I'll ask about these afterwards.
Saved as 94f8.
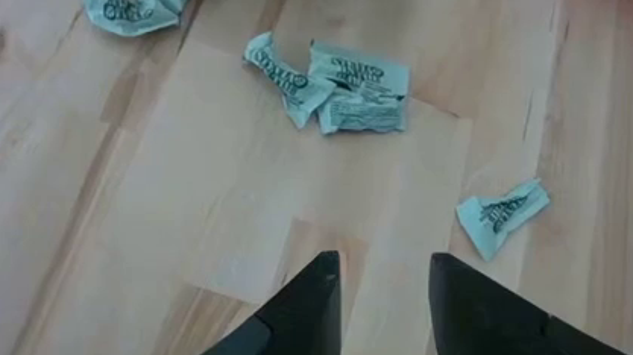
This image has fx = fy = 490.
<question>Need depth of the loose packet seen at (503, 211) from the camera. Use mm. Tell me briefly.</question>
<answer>About 277mm from the camera.</answer>
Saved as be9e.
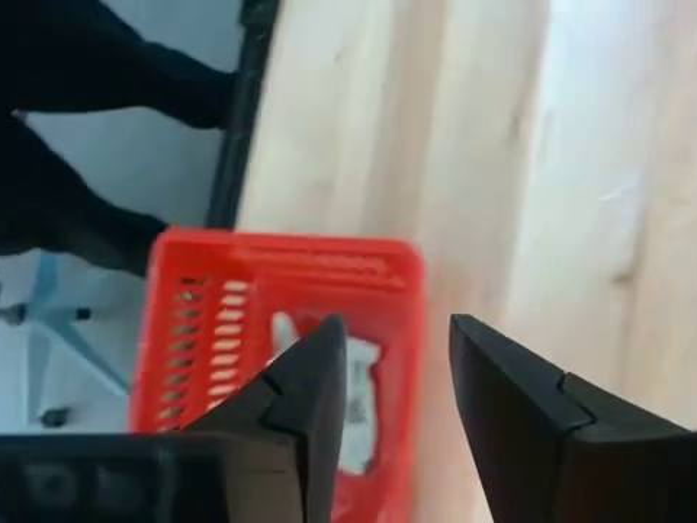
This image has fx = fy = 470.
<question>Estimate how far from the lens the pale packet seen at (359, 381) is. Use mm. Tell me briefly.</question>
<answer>Around 204mm.</answer>
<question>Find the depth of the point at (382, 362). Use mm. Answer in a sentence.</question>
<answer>I'd estimate 207mm.</answer>
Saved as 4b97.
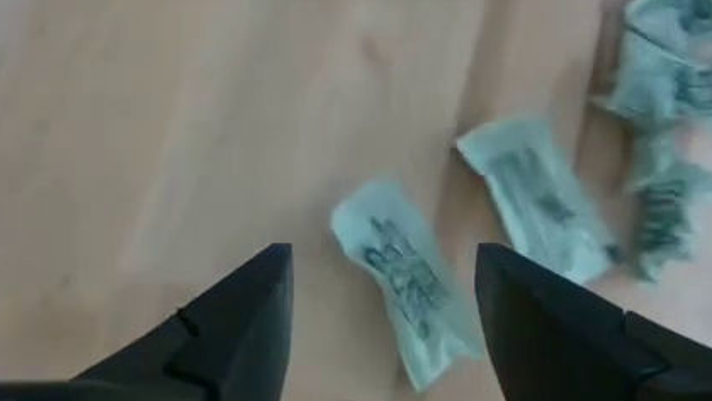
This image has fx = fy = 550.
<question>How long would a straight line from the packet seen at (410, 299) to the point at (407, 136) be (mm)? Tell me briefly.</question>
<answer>51mm</answer>
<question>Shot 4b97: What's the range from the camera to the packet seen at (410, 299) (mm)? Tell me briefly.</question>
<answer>About 164mm from the camera.</answer>
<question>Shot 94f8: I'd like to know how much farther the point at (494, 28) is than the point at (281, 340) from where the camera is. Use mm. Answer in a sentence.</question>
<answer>That's about 254mm.</answer>
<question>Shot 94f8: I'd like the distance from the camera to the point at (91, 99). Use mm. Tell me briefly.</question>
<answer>About 258mm.</answer>
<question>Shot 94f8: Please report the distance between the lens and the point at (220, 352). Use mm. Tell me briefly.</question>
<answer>About 64mm.</answer>
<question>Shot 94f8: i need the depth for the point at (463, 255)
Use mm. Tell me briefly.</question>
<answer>Roughly 270mm from the viewpoint.</answer>
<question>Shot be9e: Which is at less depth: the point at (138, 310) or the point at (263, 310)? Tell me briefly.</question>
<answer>The point at (263, 310).</answer>
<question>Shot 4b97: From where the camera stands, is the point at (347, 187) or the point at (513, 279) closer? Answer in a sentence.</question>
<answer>I'd say the point at (513, 279).</answer>
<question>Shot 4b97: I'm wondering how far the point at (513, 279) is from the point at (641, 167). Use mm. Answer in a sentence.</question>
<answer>My estimate is 119mm.</answer>
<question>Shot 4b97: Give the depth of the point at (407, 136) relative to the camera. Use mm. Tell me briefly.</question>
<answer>Estimated at 178mm.</answer>
